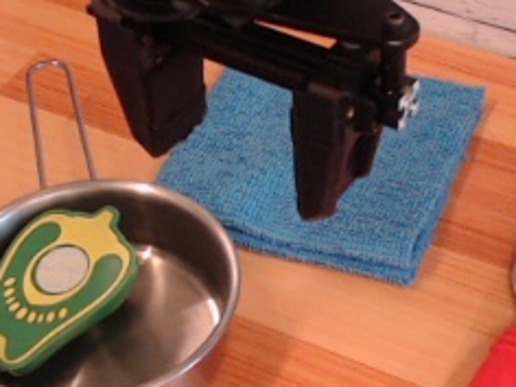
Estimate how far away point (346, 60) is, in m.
0.33
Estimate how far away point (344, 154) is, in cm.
34.1
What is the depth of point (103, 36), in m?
0.36
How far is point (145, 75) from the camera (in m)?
0.37
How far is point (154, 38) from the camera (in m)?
0.36
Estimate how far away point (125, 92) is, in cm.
37.4
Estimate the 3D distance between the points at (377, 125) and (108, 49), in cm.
7.7
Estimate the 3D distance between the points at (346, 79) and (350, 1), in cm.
1.9
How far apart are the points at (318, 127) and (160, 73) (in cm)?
6.0
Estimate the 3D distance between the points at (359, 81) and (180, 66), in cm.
7.1
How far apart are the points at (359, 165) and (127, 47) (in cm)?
7.2
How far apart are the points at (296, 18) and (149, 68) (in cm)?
6.0
